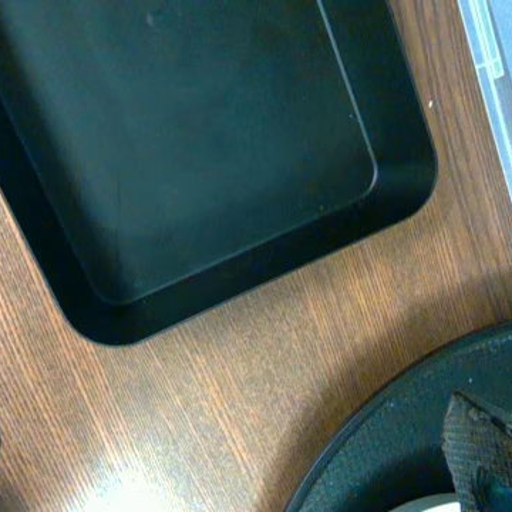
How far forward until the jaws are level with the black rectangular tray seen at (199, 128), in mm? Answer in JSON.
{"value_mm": 172}
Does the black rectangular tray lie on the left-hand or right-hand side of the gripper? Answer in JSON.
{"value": "left"}
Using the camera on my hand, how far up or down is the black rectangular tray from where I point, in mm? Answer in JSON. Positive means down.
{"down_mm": -27}
